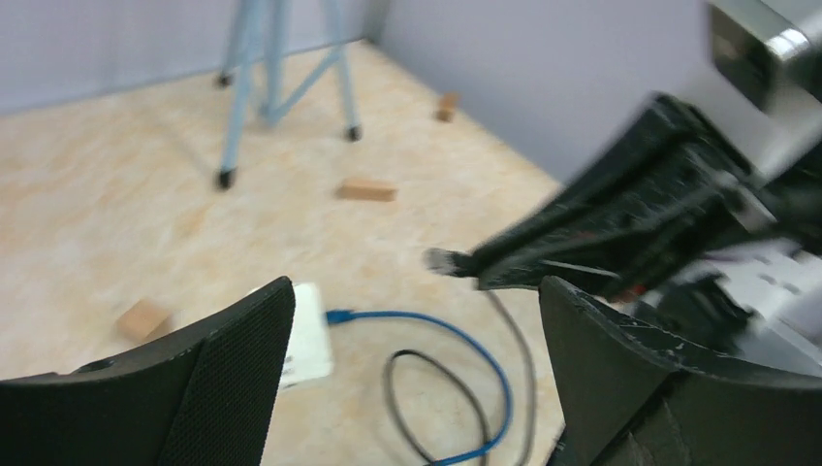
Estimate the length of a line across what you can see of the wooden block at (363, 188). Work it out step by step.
Actual span ≈ 7.7 cm
Edge pixels: (339, 187), (395, 191)
Apparent span = √((395 - 339)² + (191 - 187)²) = 56 px
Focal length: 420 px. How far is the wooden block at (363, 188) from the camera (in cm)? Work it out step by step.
Depth = focal length · actual span / apparent span = 420 · 7.7 / 56 = 57.8 cm
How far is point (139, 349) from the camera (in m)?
0.09
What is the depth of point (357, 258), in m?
0.51
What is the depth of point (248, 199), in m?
0.52
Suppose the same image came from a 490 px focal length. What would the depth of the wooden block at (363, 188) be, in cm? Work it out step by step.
Depth = focal length · actual span / apparent span = 490 · 7.7 / 56 = 67.4 cm
